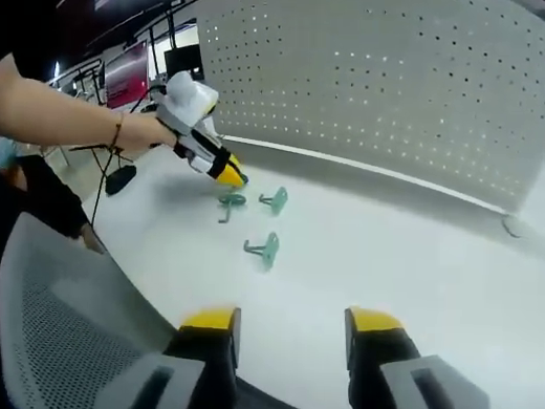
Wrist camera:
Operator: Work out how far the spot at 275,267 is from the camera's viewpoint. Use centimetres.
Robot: 24.9
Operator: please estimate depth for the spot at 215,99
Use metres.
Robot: 0.286
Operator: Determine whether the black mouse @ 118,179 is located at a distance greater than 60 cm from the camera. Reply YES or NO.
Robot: NO
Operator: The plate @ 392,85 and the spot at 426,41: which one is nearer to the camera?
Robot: spot at 426,41
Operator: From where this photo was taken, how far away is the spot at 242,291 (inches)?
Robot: 9.0
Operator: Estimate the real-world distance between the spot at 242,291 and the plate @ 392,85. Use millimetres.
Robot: 348
